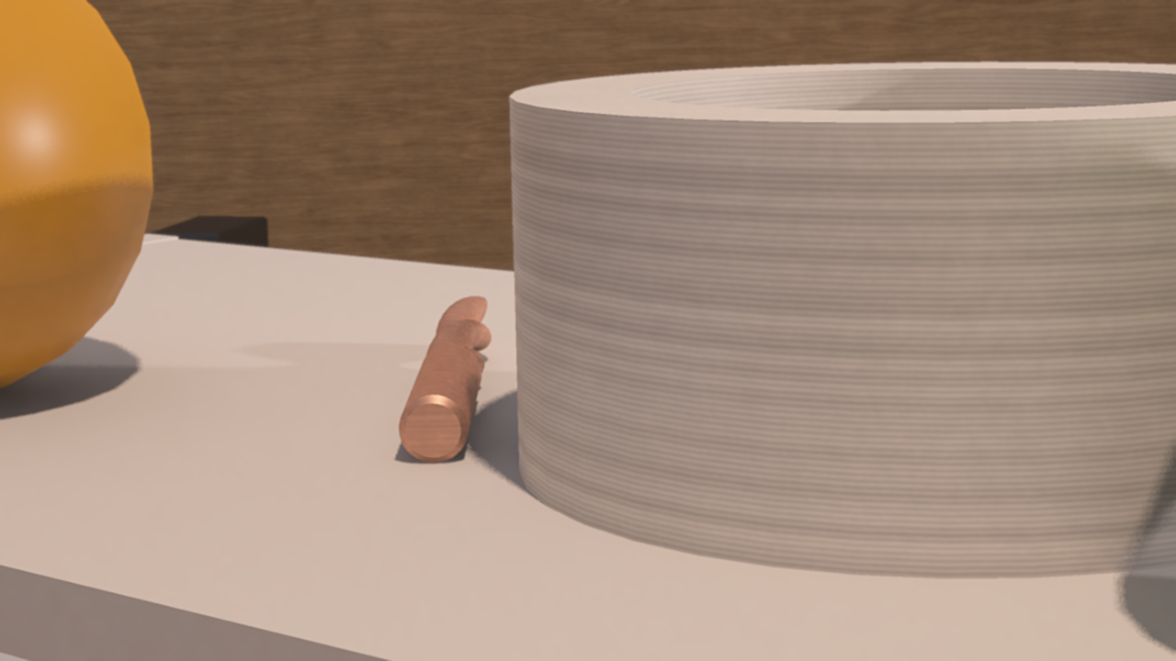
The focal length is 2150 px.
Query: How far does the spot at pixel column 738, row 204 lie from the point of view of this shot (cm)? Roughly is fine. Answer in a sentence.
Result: Its depth is about 23 cm.
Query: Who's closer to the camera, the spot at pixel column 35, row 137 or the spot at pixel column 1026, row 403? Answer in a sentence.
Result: Pretty sure it's the spot at pixel column 1026, row 403.
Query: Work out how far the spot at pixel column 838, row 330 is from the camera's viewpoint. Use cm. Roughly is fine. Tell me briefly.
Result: Around 22 cm.
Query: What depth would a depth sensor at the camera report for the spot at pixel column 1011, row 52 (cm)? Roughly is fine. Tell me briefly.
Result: Somewhere near 391 cm.
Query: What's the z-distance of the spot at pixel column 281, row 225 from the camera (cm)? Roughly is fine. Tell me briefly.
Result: Looks like 381 cm.
